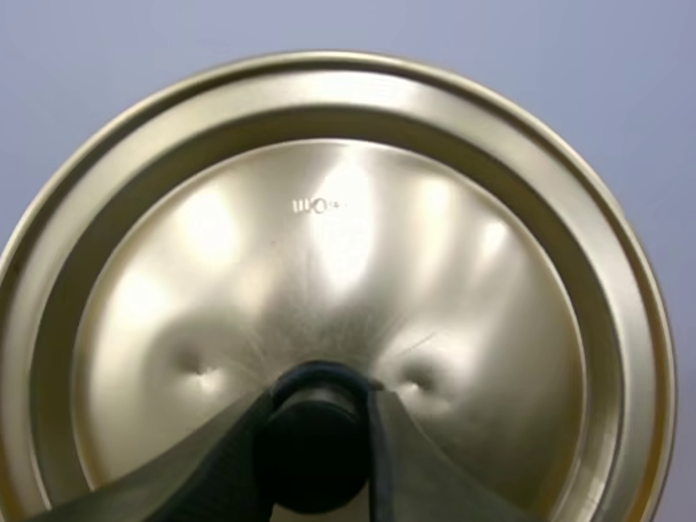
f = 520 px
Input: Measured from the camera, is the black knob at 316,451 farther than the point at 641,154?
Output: No
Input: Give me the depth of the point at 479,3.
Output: 22.3 cm
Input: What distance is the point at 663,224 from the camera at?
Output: 26.3 cm
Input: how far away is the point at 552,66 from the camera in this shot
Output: 22.9 cm
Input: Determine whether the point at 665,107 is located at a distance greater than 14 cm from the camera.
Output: Yes
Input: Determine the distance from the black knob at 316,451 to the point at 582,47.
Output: 21.1 cm
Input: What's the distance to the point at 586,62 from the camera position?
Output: 22.8 cm
